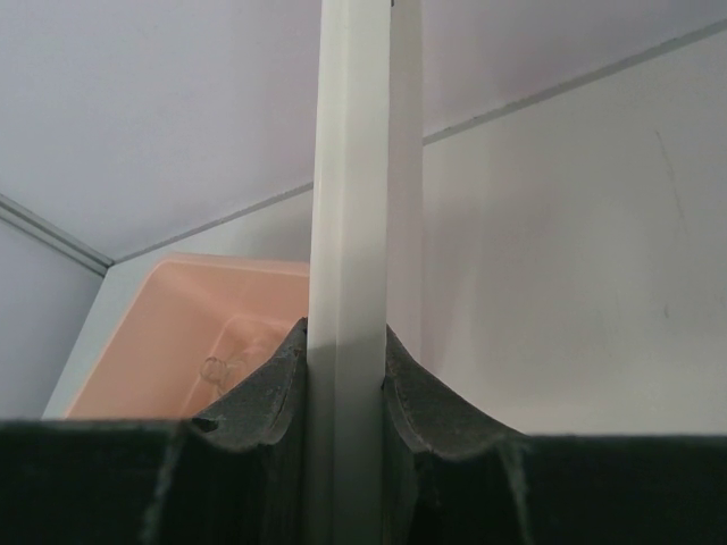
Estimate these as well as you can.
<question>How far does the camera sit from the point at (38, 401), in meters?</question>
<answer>0.810 meters</answer>
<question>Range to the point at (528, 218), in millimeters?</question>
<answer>442 millimeters</answer>
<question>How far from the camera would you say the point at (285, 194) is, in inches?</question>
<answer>27.2 inches</answer>
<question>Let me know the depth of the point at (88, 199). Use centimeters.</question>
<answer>78.3 centimeters</answer>
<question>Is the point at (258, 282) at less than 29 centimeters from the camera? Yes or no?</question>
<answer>No</answer>
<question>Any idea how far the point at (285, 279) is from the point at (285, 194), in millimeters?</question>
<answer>346 millimeters</answer>
